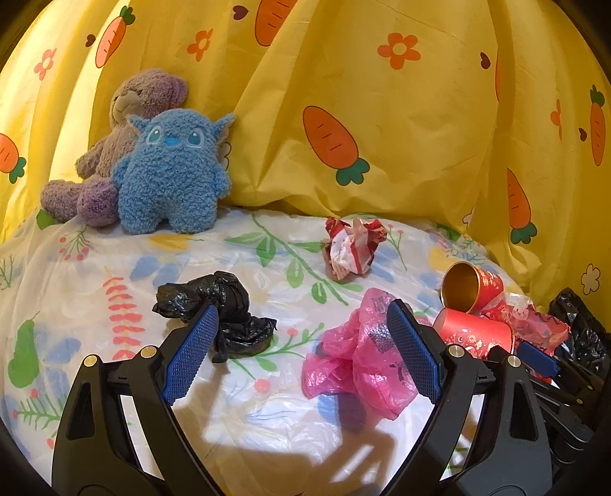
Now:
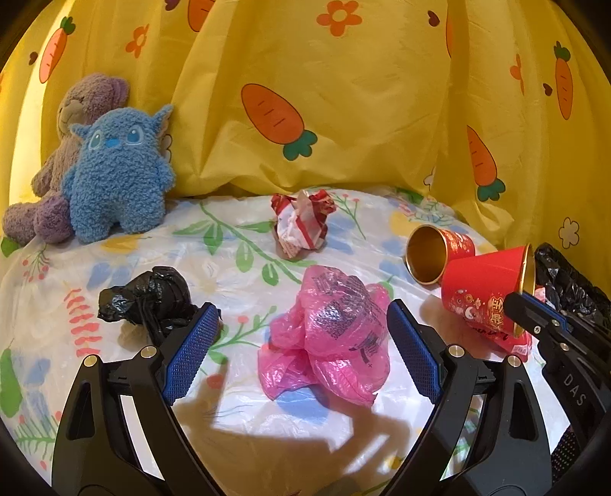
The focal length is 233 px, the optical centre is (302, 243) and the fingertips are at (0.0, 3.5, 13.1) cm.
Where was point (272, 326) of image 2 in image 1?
[325, 335]
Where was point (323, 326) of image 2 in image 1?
[373, 341]
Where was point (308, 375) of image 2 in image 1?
[347, 383]
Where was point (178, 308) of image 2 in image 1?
[237, 314]
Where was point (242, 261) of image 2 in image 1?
[292, 277]
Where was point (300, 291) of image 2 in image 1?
[358, 309]
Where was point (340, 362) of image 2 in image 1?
[378, 376]
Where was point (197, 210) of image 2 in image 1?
[249, 221]
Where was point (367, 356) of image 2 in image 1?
[403, 374]
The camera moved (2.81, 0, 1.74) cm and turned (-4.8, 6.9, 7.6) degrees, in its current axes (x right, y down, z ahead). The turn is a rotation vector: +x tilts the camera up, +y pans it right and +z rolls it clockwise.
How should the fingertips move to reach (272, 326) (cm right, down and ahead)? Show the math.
Match in image 1: (325, 335)
Lens distortion: too large to triangulate
Depth by eye ≈ 15.8 cm
Right of the camera ≈ -2.1 cm
Down from the camera ≈ 5.9 cm
From the fingertips = (right, down, depth) − fingertips = (-2.1, 5.9, 15.8) − (0.0, 3.5, 13.1) = (-2.1, 2.4, 2.7) cm
If I closed now, would that point be between the fingertips? no
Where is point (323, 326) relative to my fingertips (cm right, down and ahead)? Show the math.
Match in image 1: (373, 341)
Lens distortion: too large to triangulate
Depth by eye ≈ 12.0 cm
Right of the camera ≈ 1.1 cm
Down from the camera ≈ 4.5 cm
From the fingertips = (right, down, depth) − fingertips = (1.1, 4.5, 12.0) − (0.0, 3.5, 13.1) = (1.1, 1.0, -1.1) cm
If I closed now, would that point be between the fingertips? yes
